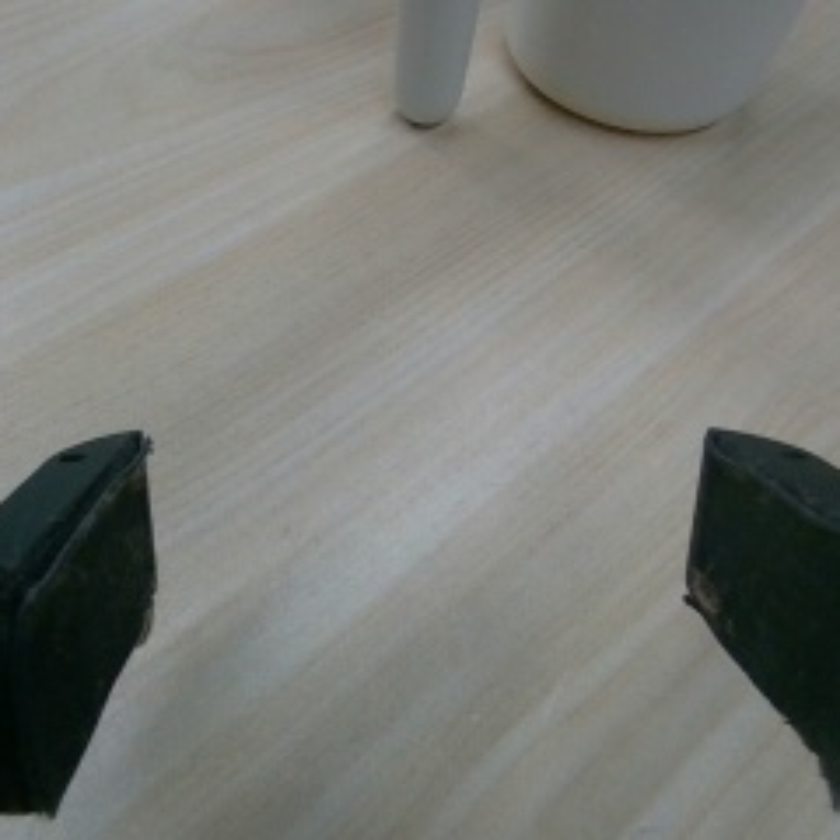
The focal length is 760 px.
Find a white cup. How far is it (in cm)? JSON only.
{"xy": [649, 64], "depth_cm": 18.3}
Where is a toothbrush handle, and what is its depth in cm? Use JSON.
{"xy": [439, 85], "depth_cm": 18.4}
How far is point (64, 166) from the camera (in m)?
0.179
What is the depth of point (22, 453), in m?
0.138
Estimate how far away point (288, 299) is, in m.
0.162
